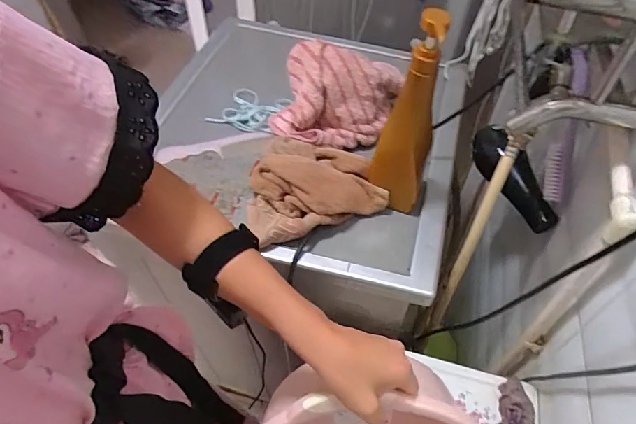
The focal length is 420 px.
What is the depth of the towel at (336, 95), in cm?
73.2
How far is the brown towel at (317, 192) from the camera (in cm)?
66.5
